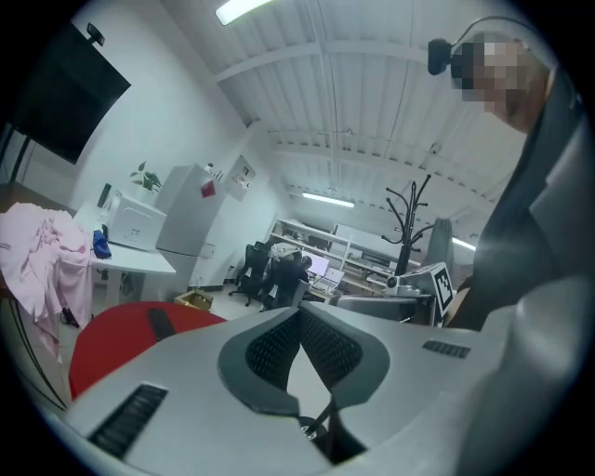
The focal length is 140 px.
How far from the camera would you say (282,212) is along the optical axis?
391.1 cm

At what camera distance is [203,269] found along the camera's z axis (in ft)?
5.90

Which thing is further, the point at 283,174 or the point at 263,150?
the point at 283,174

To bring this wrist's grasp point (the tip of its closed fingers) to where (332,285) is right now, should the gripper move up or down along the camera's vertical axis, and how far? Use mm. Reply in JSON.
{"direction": "down", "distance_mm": 799}

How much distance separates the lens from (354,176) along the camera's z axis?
2.46 metres

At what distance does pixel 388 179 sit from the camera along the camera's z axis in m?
2.15

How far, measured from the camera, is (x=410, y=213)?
63.5 centimetres

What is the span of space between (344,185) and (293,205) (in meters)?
1.87

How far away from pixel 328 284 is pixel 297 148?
2.47 m

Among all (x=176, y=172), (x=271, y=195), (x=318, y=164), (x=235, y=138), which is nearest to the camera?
(x=176, y=172)

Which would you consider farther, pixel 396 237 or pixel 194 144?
pixel 396 237

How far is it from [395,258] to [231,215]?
3587mm

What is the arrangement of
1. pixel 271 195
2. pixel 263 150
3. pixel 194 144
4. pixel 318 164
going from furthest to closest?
pixel 271 195
pixel 318 164
pixel 263 150
pixel 194 144

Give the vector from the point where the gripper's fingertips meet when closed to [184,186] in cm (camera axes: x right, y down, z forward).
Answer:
(-101.5, -49.1, 87.1)

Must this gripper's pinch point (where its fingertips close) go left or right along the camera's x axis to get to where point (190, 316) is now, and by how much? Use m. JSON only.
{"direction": "left", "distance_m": 0.445}

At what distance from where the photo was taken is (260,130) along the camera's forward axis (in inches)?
77.29

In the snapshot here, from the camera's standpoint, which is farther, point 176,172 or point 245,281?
point 245,281

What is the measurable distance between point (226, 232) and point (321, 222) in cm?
291.5

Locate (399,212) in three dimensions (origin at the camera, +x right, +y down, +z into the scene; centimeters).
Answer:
(235.3, -56.2, 286.4)

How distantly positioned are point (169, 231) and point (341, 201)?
2.75 m

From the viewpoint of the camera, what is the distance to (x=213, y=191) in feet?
4.17

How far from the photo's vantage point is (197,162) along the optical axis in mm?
1416

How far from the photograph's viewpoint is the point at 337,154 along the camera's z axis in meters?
1.99

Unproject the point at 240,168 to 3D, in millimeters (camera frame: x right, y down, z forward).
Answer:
(-888, -1015, 1885)

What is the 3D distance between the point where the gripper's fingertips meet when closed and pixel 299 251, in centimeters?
164.2

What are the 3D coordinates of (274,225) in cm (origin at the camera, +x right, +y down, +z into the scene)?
(-64.5, -28.1, 358.7)

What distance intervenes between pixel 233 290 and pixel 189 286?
101.5 centimetres
